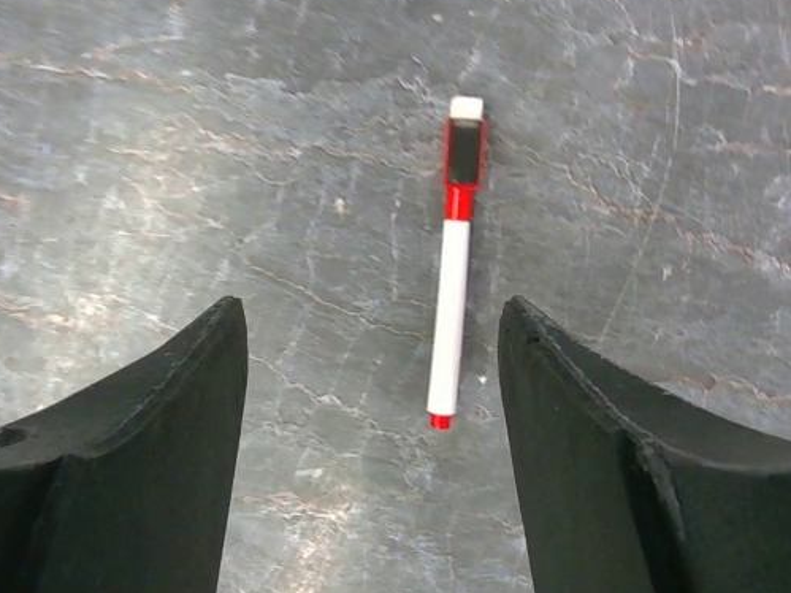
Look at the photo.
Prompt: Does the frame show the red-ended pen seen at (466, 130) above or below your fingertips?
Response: Above

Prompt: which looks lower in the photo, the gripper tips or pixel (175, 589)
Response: Pixel (175, 589)

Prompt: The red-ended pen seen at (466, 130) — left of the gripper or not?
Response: No

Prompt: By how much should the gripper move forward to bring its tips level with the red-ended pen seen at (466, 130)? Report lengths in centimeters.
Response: 9.0 centimeters

